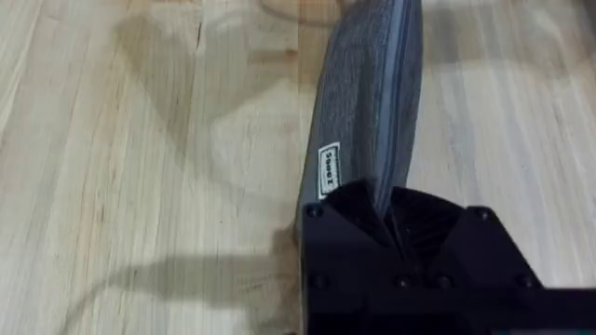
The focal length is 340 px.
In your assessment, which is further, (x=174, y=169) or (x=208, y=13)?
(x=208, y=13)

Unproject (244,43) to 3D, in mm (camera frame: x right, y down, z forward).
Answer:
(-47, -117, 312)

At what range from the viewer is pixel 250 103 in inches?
11.53

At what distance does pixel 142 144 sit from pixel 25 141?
0.285 feet

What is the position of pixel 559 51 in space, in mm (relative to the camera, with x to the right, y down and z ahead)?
(274, -124, 353)

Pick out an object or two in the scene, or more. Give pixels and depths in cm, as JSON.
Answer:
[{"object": "fabric", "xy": [367, 102], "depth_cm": 18.4}]

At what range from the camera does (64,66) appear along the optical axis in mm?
285

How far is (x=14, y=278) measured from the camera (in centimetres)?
23.2

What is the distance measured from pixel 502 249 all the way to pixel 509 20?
0.34 meters

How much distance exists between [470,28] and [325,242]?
331 mm

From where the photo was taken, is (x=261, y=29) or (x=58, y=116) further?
(x=261, y=29)

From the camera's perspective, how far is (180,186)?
26.4 cm

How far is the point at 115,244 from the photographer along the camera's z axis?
246 millimetres

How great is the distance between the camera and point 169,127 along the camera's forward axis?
10.96 inches

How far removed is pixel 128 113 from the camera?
10.94 inches

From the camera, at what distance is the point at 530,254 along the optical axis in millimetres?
279

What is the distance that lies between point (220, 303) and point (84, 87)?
0.21 metres

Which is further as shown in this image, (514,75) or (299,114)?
(514,75)
